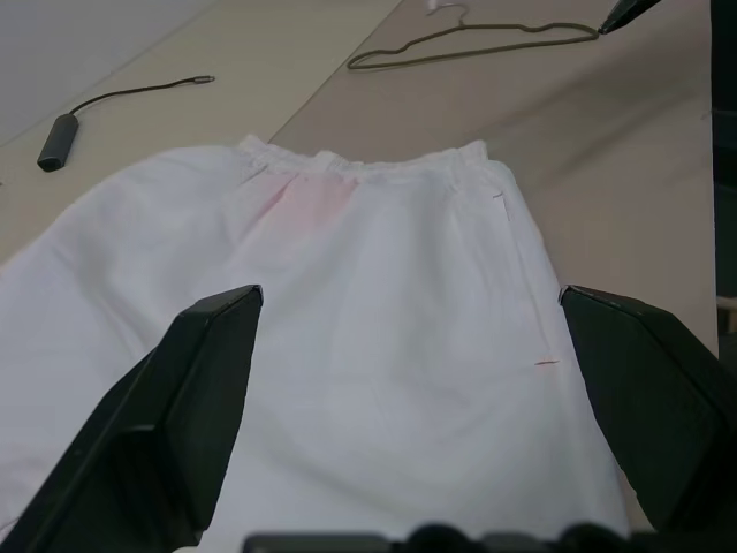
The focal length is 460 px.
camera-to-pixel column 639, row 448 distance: 8 centimetres
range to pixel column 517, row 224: 33 centimetres
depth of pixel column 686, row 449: 7 centimetres
